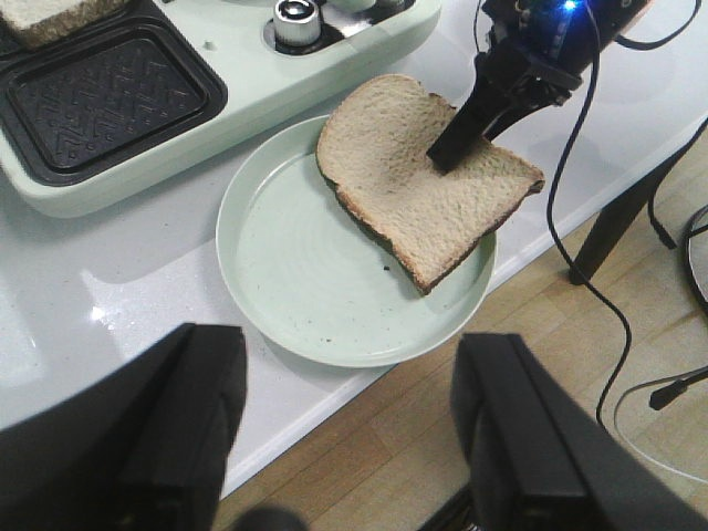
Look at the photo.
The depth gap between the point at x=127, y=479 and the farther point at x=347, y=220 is 0.31 meters.
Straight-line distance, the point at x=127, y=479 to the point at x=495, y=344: 0.07 meters.
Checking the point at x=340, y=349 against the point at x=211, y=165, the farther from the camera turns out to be the point at x=211, y=165.
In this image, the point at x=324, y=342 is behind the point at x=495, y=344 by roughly 0.23 meters.
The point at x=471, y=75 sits 0.48 meters from the camera.
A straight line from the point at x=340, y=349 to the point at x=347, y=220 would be 0.10 meters long.
